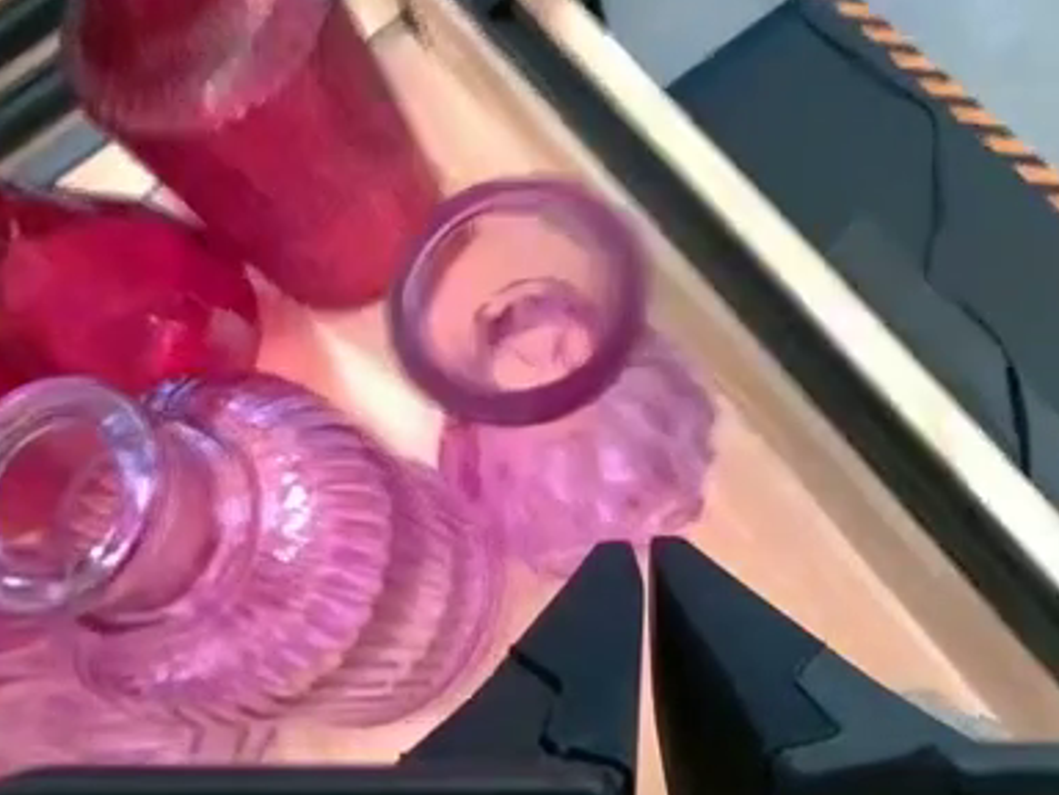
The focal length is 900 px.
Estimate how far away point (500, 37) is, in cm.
43.9
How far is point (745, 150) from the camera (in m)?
1.342
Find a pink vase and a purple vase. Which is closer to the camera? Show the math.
Pink vase: pixel (81, 285), depth ≈ 20.1 cm
Purple vase: pixel (266, 561), depth ≈ 13.1 cm
Comparison: 13.1 < 20.1
Closer to the camera: purple vase
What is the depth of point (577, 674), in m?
0.070
